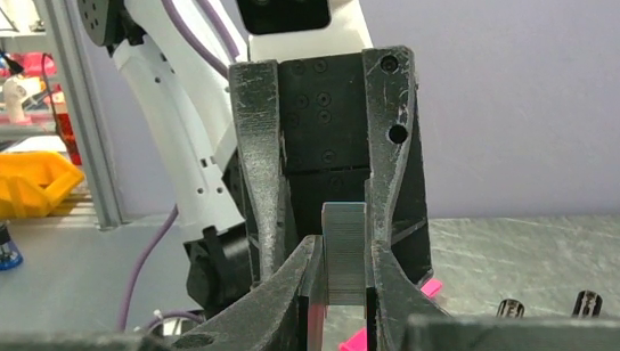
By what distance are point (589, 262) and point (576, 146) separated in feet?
0.647

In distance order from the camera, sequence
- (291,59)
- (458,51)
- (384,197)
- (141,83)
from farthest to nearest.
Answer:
(458,51) > (141,83) > (291,59) > (384,197)

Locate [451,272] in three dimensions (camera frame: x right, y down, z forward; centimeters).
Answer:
(19.3, 13.2, 65.2)

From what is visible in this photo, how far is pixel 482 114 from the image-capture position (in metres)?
0.734

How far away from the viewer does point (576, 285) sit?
60.8cm

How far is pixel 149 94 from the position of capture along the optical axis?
0.476 meters

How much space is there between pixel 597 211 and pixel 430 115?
34.9cm

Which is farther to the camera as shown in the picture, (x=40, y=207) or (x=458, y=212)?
(x=40, y=207)

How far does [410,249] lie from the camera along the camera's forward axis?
8.24 inches

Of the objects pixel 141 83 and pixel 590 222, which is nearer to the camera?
pixel 141 83

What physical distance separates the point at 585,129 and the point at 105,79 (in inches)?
29.01

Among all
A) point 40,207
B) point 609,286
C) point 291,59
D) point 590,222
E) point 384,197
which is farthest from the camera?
point 40,207

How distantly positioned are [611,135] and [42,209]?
3.081ft

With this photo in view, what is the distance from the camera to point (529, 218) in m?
0.773

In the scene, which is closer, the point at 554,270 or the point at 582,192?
the point at 554,270

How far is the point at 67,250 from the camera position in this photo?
2.551 ft

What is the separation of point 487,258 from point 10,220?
77.4 cm

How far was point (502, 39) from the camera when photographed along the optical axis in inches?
27.09

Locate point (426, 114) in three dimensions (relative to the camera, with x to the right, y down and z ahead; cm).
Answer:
(17.8, -9.2, 73.9)

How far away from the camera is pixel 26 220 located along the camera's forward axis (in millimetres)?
874

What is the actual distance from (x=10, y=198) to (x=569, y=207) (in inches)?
36.75

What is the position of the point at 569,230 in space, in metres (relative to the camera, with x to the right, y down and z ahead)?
(0.406, 0.086, 0.731)

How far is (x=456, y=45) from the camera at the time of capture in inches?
27.35
